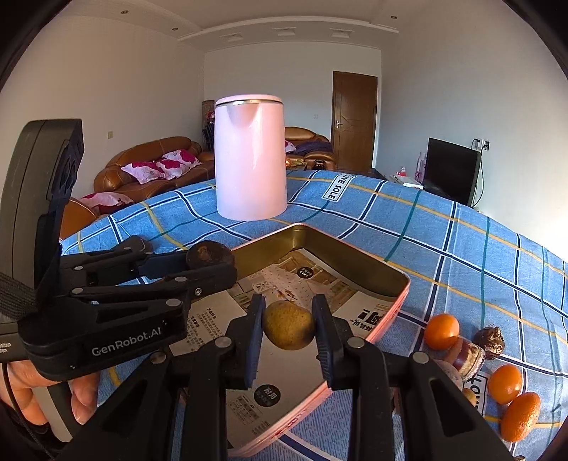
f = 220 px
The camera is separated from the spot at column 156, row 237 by 323 millimetres.
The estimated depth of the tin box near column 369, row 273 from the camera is 215 millimetres.
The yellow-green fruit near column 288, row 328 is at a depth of 94 millimetres.
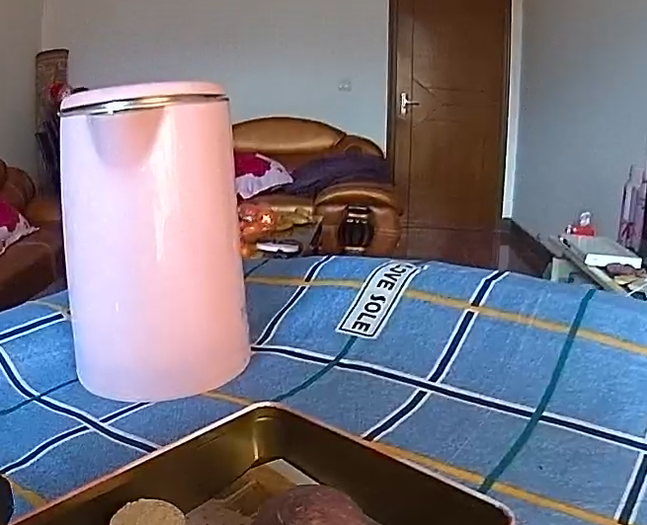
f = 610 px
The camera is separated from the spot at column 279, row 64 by 4230 millimetres.
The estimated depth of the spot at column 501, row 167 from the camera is 4460 millimetres.
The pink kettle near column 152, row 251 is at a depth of 390 millimetres.
